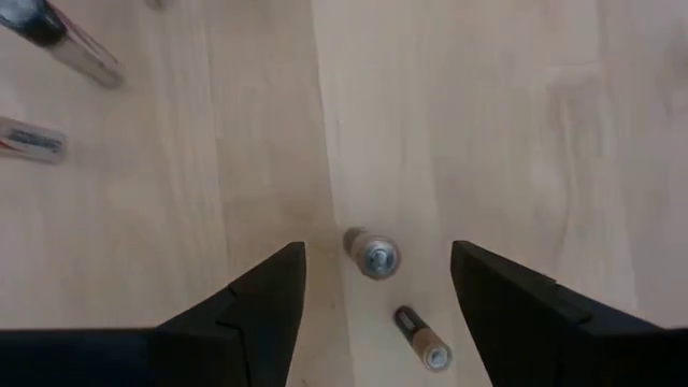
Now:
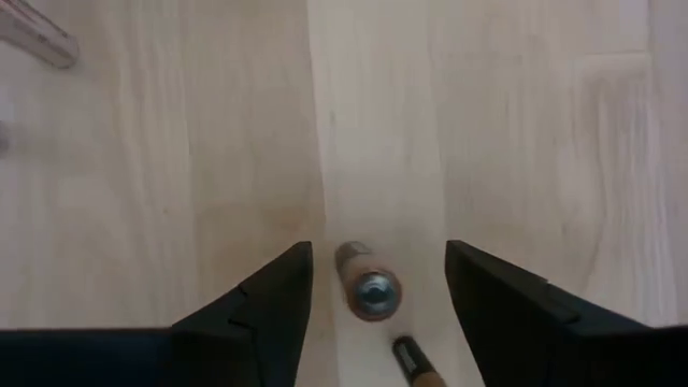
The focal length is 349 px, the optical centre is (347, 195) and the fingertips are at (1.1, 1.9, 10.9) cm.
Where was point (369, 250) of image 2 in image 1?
[372, 232]
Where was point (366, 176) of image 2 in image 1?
[367, 172]
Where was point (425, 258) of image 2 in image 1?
[420, 239]
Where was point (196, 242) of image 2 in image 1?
[225, 230]
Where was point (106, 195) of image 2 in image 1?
[149, 193]
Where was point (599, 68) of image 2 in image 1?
[560, 77]
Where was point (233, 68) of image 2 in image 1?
[253, 82]
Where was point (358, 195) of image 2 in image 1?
[361, 187]
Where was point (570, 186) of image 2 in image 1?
[539, 177]
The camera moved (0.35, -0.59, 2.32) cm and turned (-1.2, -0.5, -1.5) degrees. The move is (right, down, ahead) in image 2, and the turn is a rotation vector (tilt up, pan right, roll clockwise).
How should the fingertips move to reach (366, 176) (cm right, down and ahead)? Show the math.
Match in image 1: (367, 172)
Lens distortion: small
With the camera's turn undone = (367, 172) rotated by (1.2, 0.5, 1.5) degrees = (371, 165)
Disparity in y = 165 - 176 = -11 px
Pixels from centre = 165 - 195 = -30 px
Depth = (focal length · move down - pixels from centre · move ahead) / disparity = (349 · (-0.59) - (-30) · 2.32) / (-11) = (-205.91 - (-69.6)) / (-11) = -136.31 / (-11) = 12.4 cm
Right of the camera = (x - centre x) · depth / focal length = (366 - 347) · 12.4 / 349 = 0.7 cm
Down from the camera = (y - centre y) · depth / focal length = (176 - 195) · 12.4 / 349 = -0.7 cm
Offset = (right, down, depth) - fingertips = (0.7, -0.7, 12.4) - (1.1, 1.9, 10.9) = (-0.4, -2.6, 1.5) cm
Would closing now pinch that exact spot? no
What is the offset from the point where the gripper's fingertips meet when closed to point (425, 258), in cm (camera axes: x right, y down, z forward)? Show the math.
Match in image 1: (420, 239)
Lens distortion: small
With the camera's turn undone = (420, 239) rotated by (1.2, 0.5, 1.5) degrees = (422, 234)
Disparity in y = 234 - 258 = -24 px
Pixels from centre = 234 - 195 = 39 px
Depth = (focal length · move down - pixels from centre · move ahead) / disparity = (349 · (-0.59) - 39 · 2.32) / (-24) = (-205.91 - 90.48) / (-24) = -296.39 / (-24) = 12.3 cm
Right of the camera = (x - centre x) · depth / focal length = (425 - 347) · 12.3 / 349 = 2.7 cm
Down from the camera = (y - centre y) · depth / focal length = (258 - 195) · 12.3 / 349 = 2.2 cm
Offset = (right, down, depth) - fingertips = (2.7, 2.2, 12.3) - (1.1, 1.9, 10.9) = (1.6, 0.3, 1.4) cm
Would closing now pinch that exact spot? maybe
